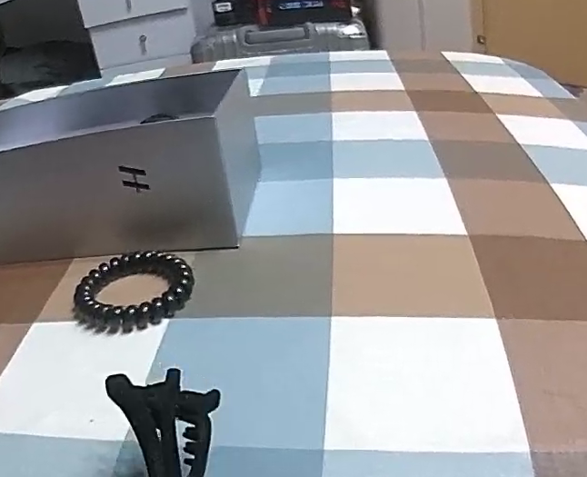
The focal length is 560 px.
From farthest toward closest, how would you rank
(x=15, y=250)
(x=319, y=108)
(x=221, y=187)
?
1. (x=319, y=108)
2. (x=15, y=250)
3. (x=221, y=187)

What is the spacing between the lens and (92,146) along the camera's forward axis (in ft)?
0.78

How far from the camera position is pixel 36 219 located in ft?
0.85

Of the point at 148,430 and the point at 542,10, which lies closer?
the point at 148,430

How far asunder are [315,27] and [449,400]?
1386mm

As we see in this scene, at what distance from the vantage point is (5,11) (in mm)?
1987

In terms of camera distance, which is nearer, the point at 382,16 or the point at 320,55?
the point at 320,55

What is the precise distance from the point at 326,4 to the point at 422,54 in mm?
892

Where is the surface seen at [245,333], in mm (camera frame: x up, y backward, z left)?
(-36, -208, 18)

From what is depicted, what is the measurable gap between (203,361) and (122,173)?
0.324 ft

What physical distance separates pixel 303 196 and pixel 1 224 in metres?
0.16

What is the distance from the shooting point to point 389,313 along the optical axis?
0.697 ft

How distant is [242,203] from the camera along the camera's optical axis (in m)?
0.28

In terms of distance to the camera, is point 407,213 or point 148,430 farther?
point 407,213

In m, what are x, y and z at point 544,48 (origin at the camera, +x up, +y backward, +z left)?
(0.822, -2.050, -1.034)

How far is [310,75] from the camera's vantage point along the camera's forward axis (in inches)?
21.25

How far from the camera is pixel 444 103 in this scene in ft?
1.45

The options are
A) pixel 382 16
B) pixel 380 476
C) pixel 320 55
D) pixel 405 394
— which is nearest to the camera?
pixel 380 476

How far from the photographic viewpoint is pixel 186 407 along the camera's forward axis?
0.441 ft

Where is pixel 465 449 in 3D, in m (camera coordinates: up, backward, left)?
(-0.060, -0.155, -0.054)

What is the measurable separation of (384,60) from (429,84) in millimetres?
106

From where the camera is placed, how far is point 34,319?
0.23 metres

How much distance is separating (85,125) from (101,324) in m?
0.16
